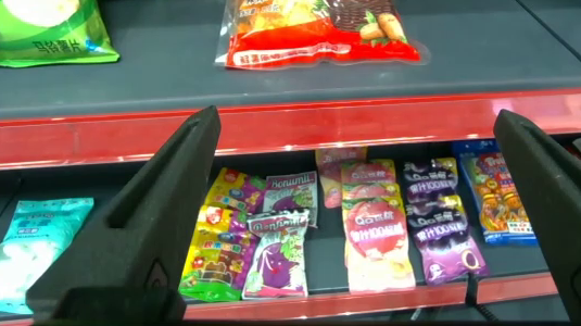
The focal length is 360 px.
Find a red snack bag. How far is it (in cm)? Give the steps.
Position in the image: (310, 11)
Endpoints: (228, 2), (391, 2)
Size in the image = 391 - 228 = 163 px
Real size ≈ 15.1 cm
Depth = focal length * real size / size in the image = 360 * 15.1 / 163 = 33.3 cm
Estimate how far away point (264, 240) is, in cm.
62.8
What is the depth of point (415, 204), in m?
0.702
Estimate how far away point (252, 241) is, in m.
0.646
